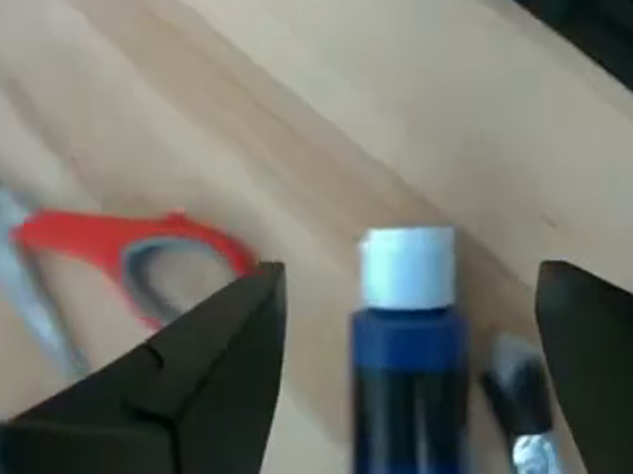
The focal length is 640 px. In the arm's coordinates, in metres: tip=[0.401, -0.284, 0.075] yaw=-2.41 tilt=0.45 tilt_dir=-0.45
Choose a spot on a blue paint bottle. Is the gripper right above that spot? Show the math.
Blue paint bottle: pixel (404, 375)
Where the gripper would land: (439, 261)
Gap right in the image ~ -0.009 m
Gap up in the image ~ -0.030 m
Image right, in the arm's axes = (cos(yaw), sin(yaw)) = (cos(-2.41), sin(-2.41)) = (-0.744, -0.668)
Image up, in the arm's axes = (-sin(yaw), cos(yaw)) = (0.668, -0.744)
Move = gap right * image right + gap up * image up = -0.009 * (-0.744, -0.668) + (-0.030) * (0.668, -0.744) = (-0.013, 0.028) m
Goal = tip + move = (0.401, -0.284) + (-0.013, 0.028) = (0.388, -0.256) m
Length of the move = sqrt((-0.013)**2 + 0.028**2) = 0.031 m
Lined up (within 0.02 m)? 0.031 >= 0.02, so no
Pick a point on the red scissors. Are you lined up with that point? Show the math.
Red scissors: pixel (0, 224)
Where the gripper would land: (439, 261)
Gap right in the image ~ -0.152 m
Gap up in the image ~ 0.009 m
Image right, in the arm's axes = (cos(yaw), sin(yaw)) = (cos(-2.41), sin(-2.41)) = (-0.744, -0.668)
Image up, in the arm's axes = (-sin(yaw), cos(yaw)) = (0.668, -0.744)
Move = gap right * image right + gap up * image up = -0.152 * (-0.744, -0.668) + 0.009 * (0.668, -0.744) = (0.119, 0.095) m
Goal = tip + move = (0.401, -0.284) + (0.119, 0.095) = (0.520, -0.189) m
Length of the move = sqrt(0.119**2 + 0.095**2) = 0.152 m
Lined up (within 0.02 m)? 0.152 >= 0.02, so no
